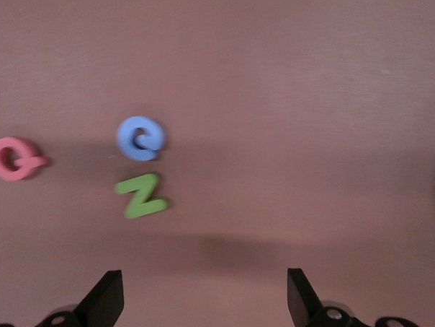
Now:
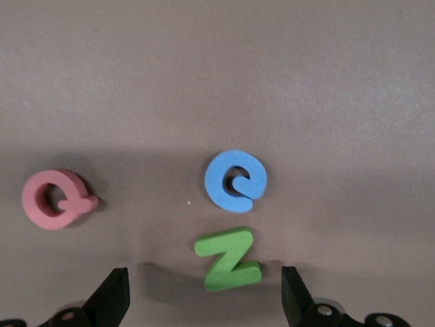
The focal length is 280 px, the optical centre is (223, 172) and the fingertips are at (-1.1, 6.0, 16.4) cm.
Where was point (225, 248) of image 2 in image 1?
[138, 187]
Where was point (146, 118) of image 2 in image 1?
[73, 96]
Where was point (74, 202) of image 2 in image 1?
[28, 160]
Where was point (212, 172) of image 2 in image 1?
[121, 133]
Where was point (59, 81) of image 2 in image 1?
[6, 71]
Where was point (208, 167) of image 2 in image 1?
[118, 129]
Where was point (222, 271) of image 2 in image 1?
[136, 203]
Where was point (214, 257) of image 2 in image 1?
[131, 194]
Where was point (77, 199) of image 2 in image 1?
[30, 158]
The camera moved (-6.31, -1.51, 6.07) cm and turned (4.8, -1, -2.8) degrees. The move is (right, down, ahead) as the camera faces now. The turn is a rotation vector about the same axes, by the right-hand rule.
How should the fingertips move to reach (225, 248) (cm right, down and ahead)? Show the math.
Same point in image 1: (138, 187)
Lens distortion: small
With the camera's turn undone = (138, 187) rotated by (-4.8, 1, 2.8) degrees = (141, 206)
Parallax in x = 141 - 225 = -84 px
Pixels from centre = 141 - 223 = -82 px
Depth = (focal length × move right - pixels from centre × move ahead) / parallax = (280 × (-6.31) - (-82) × 6.07) / (-84) = (-1766.8 - (-497.74)) / (-84) = -1269.06 / (-84) = 15.1 cm
Right of the camera = (x - centre x) × depth / focal length = (225 - 223) × 15.1 / 280 = 0.1 cm
Down from the camera = (y - centre y) × depth / focal length = (248 - 172) × 15.1 / 280 = 4.1 cm
Offset = (right, down, depth) - fingertips = (0.1, 4.1, 15.1) - (-1.1, 6.0, 16.4) = (1.2, -1.9, -1.3) cm
Would closing now pinch that exact spot? no
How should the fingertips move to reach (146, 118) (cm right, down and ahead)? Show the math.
Same point in image 1: (73, 96)
Lens distortion: small
With the camera's turn undone = (73, 96) rotated by (-4.8, 1, 2.8) degrees = (85, 114)
Parallax in x = 85 - 146 = -61 px
Pixels from centre = 85 - 223 = -138 px
Depth = (focal length × move right - pixels from centre × move ahead) / parallax = (280 × (-6.31) - (-138) × 6.07) / (-61) = (-1766.8 - (-837.66)) / (-61) = -929.14 / (-61) = 15.2 cm
Right of the camera = (x - centre x) × depth / focal length = (146 - 223) × 15.2 / 280 = -4.2 cm
Down from the camera = (y - centre y) × depth / focal length = (118 - 172) × 15.2 / 280 = -2.9 cm
Offset = (right, down, depth) - fingertips = (-4.2, -2.9, 15.2) - (-1.1, 6.0, 16.4) = (-3.1, -8.9, -1.2) cm
Would closing now pinch that exact spot? no
